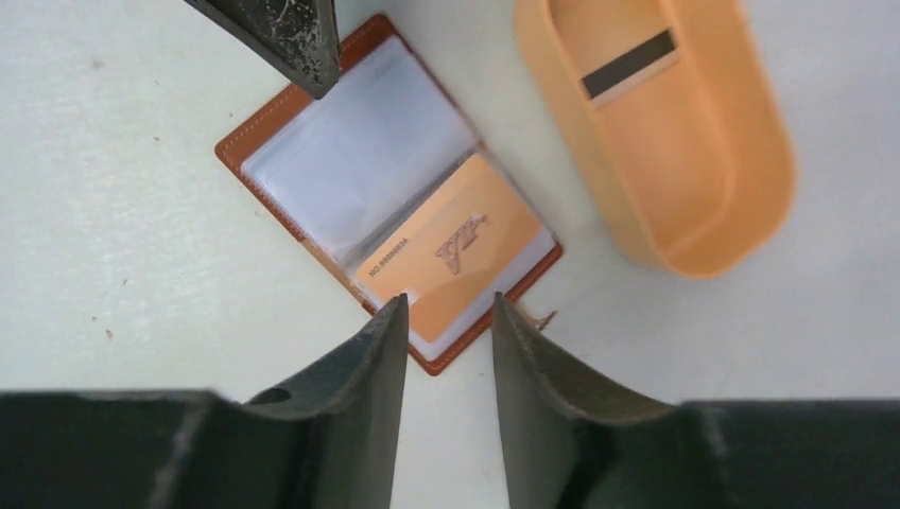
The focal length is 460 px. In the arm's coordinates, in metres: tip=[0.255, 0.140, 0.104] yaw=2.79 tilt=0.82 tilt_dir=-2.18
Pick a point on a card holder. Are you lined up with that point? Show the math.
Card holder: at (351, 161)
Going straight down, the gripper lands at: (405, 272)
Gap right in the image ≈ -0.026 m
Gap up in the image ≈ 0.053 m
Image right, in the arm's axes = (cos(yaw), sin(yaw)) = (cos(2.79), sin(2.79)) = (-0.939, 0.344)
Image up, in the arm's axes = (-sin(yaw), cos(yaw)) = (-0.344, -0.939)
Move = gap right × image right + gap up × image up = -0.026 × (-0.939, 0.344) + 0.053 × (-0.344, -0.939) = (0.006, -0.059) m
Target = tip + move = (0.255, 0.140) + (0.006, -0.059) = (0.261, 0.081) m
Length of the move = √(0.006² + (-0.059)²) = 0.059 m
Lined up (within 0.02 m)? 0.059 ≥ 0.02, so no
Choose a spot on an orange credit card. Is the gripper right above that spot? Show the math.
Orange credit card: at (470, 243)
Going straight down, the gripper lands at: (405, 272)
Gap right in the image ≈ 0.032 m
Gap up in the image ≈ 0.014 m
Image right, in the arm's axes = (cos(yaw), sin(yaw)) = (cos(2.79), sin(2.79)) = (-0.939, 0.344)
Image up, in the arm's axes = (-sin(yaw), cos(yaw)) = (-0.344, -0.939)
Move = gap right × image right + gap up × image up = 0.032 × (-0.939, 0.344) + 0.014 × (-0.344, -0.939) = (-0.035, -0.002) m
Target = tip + move = (0.255, 0.140) + (-0.035, -0.002) = (0.220, 0.138) m
Length of the move = √((-0.035)² + (-0.002)²) = 0.035 m
Lined up (within 0.02 m)? 0.035 ≥ 0.02, so no
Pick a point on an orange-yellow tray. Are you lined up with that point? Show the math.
Orange-yellow tray: at (645, 64)
Going straight down, the gripper lands at: (405, 272)
Gap right in the image ≈ 0.138 m
Gap up in the image ≈ 0.114 m
Image right, in the arm's axes = (cos(yaw), sin(yaw)) = (cos(2.79), sin(2.79)) = (-0.939, 0.344)
Image up, in the arm's axes = (-sin(yaw), cos(yaw)) = (-0.344, -0.939)
Move = gap right × image right + gap up × image up = 0.138 × (-0.939, 0.344) + 0.114 × (-0.344, -0.939) = (-0.169, -0.060) m
Target = tip + move = (0.255, 0.140) + (-0.169, -0.060) = (0.086, 0.080) m
Length of the move = √((-0.169)² + (-0.060)²) = 0.179 m
Lined up (within 0.02 m)? 0.179 ≥ 0.02, so no
